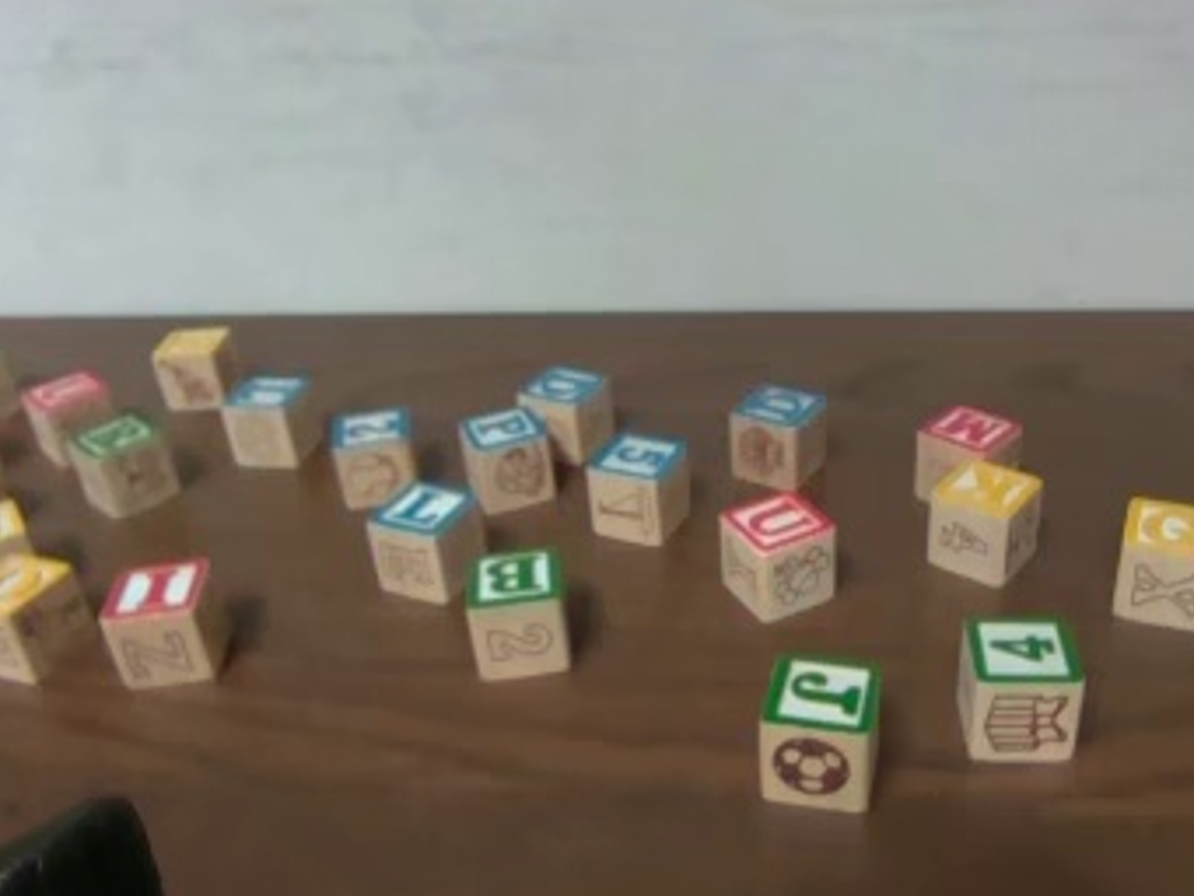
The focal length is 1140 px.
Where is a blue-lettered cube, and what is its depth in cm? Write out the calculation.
Pixel: (425, 519)
Edges: (425, 484), (425, 600)
Apparent size = 600 - 484 = 116 px
True size ≈ 4.2 cm
Depth = focal length * true size / apparent size = 1140 * 4.2 / 116 = 41.3 cm
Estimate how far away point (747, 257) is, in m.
0.615
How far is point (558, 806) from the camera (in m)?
0.327
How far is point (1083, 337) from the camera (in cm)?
57.6
